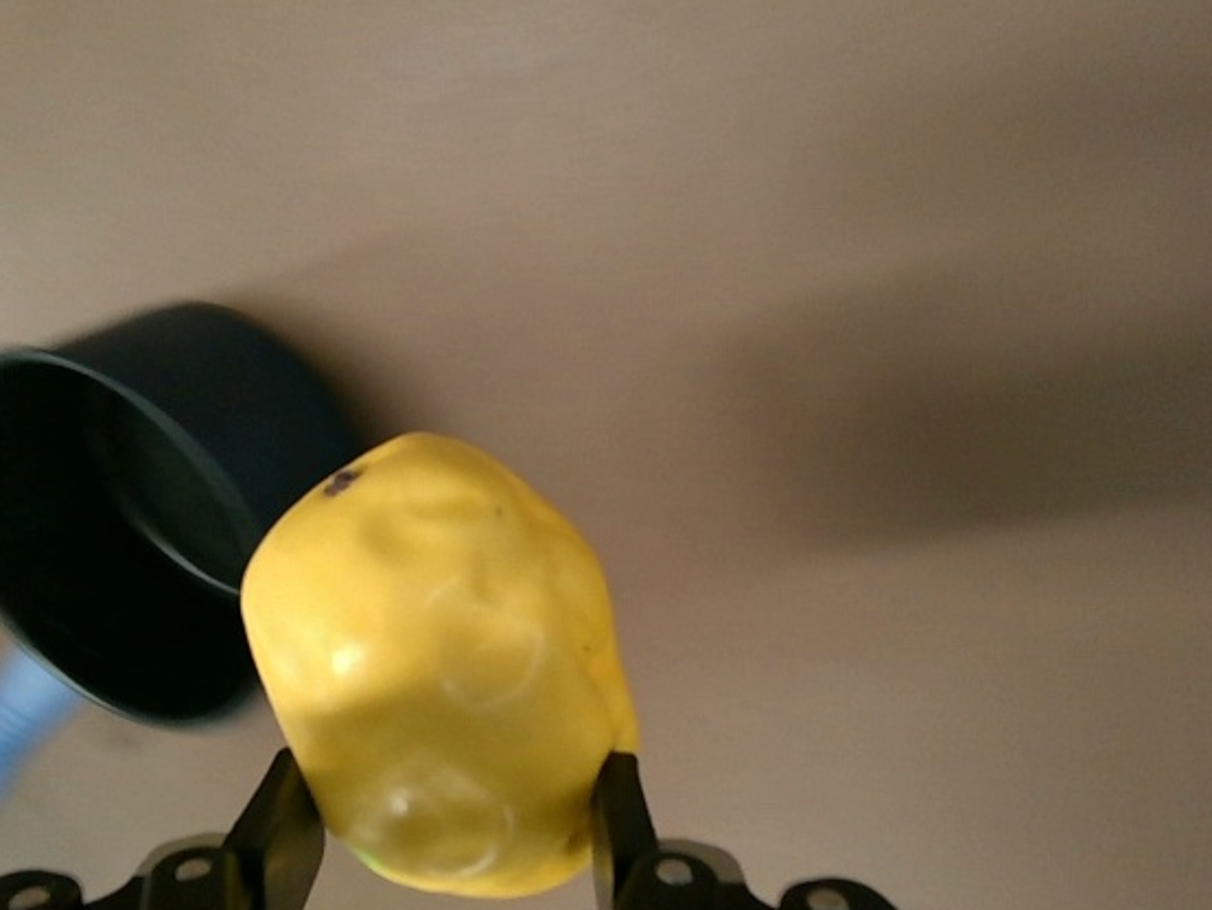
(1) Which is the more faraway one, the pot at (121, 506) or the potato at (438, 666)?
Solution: The pot
